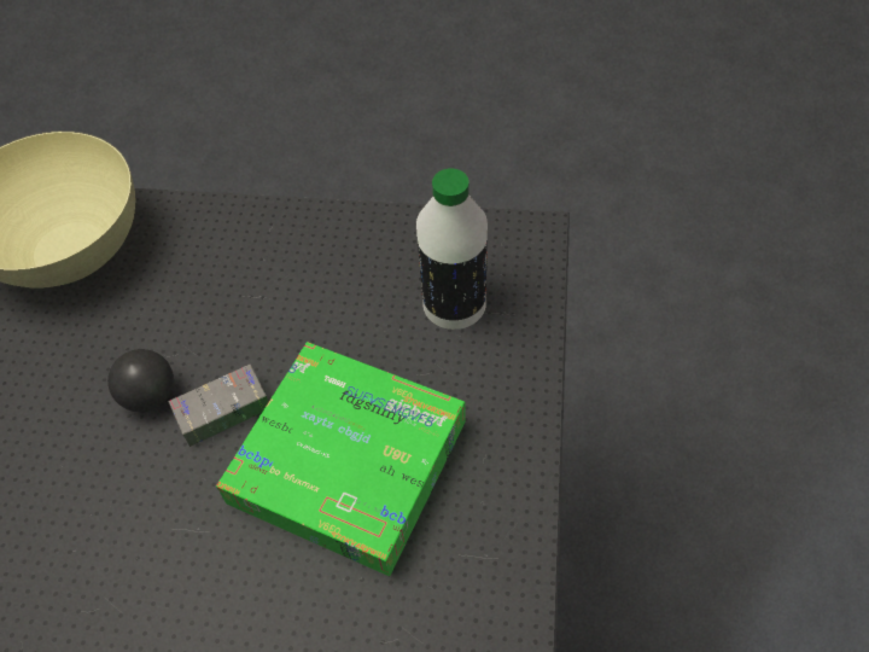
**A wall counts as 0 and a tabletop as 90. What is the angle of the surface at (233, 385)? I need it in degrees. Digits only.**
90

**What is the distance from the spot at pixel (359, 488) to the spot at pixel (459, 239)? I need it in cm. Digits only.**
22

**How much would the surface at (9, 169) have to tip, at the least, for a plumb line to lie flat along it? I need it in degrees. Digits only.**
17

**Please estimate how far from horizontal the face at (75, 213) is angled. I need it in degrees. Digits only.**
36

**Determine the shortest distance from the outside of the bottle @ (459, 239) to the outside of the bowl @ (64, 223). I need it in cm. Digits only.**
29

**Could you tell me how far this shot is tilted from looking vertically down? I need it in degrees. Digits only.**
34

